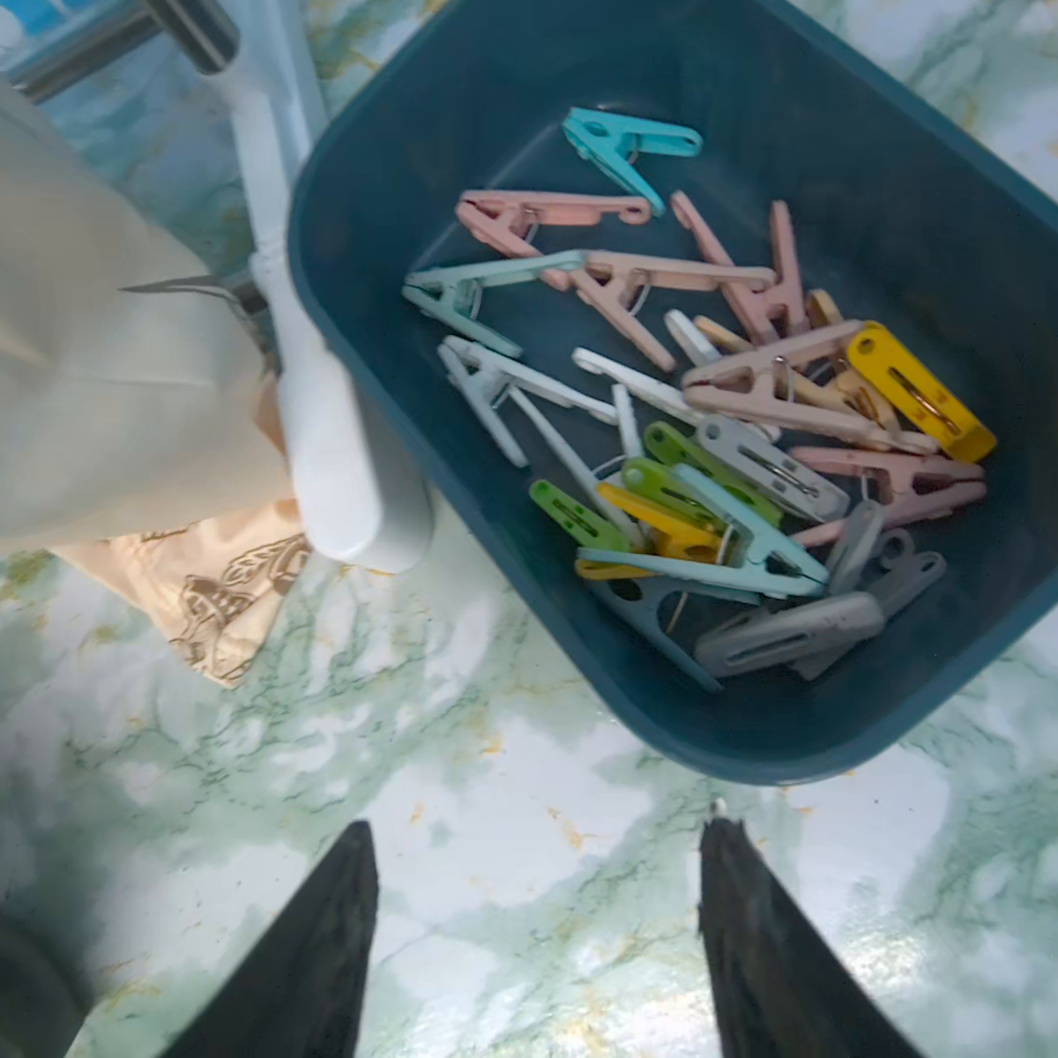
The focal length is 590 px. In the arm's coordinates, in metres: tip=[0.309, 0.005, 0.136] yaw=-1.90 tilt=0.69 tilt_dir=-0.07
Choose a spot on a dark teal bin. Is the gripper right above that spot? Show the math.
Dark teal bin: at (1016, 274)
Where the gripper would land: (595, 739)
Error right in the image ≈ 0.124 m
Error up in the image ≈ 0.127 m
Image right, in the arm's axes = (cos(yaw), sin(yaw)) = (cos(-1.90), sin(-1.90)) = (-0.323, -0.946)
Image up, in the arm's axes = (-sin(yaw), cos(yaw)) = (0.946, -0.323)
Move = error right × image right + error up × image up = 0.124 × (-0.323, -0.946) + 0.127 × (0.946, -0.323) = (0.080, -0.158) m
Goal = tip + move = (0.309, 0.005) + (0.080, -0.158) = (0.389, -0.153) m
Length of the move = √(0.080² + (-0.158)²) = 0.177 m
Lined up (within 0.02 m)? 0.177 ≥ 0.02, so no
